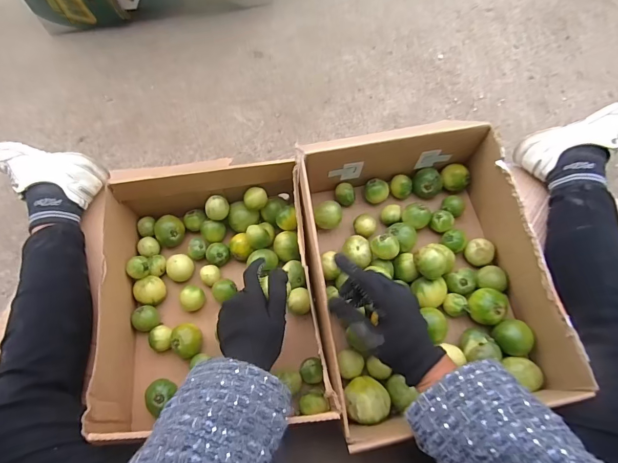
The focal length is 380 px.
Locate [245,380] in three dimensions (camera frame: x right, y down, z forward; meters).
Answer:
(-0.063, 0.148, 0.366)

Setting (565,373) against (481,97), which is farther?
(481,97)

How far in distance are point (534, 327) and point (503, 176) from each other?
19.8 cm

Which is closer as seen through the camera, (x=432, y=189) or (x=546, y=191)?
(x=432, y=189)

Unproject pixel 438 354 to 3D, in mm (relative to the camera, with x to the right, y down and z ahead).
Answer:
(143, 137, 423)

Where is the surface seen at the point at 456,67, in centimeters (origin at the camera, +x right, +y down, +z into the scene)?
(33.8, -37.9, 89.9)

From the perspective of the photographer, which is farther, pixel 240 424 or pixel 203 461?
pixel 240 424

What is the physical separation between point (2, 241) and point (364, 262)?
2.287 ft

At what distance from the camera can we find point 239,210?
1.886 ft

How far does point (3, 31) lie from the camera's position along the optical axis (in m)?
0.94

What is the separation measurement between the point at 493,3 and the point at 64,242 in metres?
1.12

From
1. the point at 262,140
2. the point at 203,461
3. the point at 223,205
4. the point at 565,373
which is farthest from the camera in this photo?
the point at 262,140

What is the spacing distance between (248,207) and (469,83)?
61.9cm

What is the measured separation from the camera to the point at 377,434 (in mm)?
414

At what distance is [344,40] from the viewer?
92.8 cm

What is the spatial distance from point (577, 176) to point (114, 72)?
0.96m

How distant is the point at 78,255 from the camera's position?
0.56 m

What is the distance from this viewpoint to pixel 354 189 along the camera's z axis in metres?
0.60

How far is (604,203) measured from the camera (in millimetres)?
587

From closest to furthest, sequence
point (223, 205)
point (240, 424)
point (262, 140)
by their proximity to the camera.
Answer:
1. point (240, 424)
2. point (223, 205)
3. point (262, 140)

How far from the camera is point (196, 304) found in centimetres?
53.0

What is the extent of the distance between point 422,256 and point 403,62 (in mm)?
581

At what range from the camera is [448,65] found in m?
0.90
